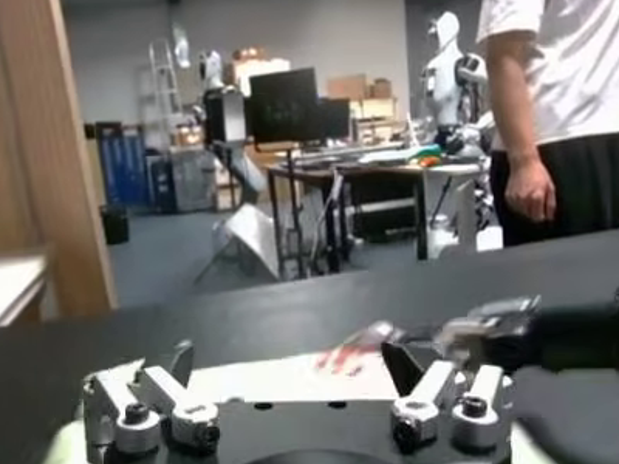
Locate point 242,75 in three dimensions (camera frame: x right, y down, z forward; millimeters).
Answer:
(-929, -2140, 6896)

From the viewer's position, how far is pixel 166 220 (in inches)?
232.29

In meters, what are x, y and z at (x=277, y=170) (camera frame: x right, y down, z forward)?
(-0.187, -0.348, 2.907)

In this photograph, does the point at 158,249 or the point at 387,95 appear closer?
the point at 158,249

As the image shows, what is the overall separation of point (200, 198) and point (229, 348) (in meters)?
5.923

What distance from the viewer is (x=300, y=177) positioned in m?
2.503

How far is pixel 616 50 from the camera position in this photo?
1091mm

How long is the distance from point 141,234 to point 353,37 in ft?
13.121

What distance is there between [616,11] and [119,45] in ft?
22.323

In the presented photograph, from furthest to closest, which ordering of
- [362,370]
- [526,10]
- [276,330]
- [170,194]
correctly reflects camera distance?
[170,194] → [526,10] → [276,330] → [362,370]

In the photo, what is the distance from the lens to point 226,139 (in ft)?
10.167

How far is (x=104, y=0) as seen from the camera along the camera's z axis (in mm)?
6563

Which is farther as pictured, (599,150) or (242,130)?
(242,130)

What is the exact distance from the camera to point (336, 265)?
2.491 meters

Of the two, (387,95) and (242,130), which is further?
(387,95)

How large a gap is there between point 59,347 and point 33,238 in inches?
38.06

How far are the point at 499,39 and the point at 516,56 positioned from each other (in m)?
0.050

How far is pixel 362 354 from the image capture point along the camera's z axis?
474mm

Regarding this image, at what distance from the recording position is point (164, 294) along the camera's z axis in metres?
3.257

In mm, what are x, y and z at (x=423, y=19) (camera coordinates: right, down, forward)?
(1542, -2907, 7079)

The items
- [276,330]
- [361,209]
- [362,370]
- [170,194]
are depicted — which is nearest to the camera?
[362,370]

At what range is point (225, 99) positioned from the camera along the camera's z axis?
3.043m

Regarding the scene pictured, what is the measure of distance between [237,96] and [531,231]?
2318 mm
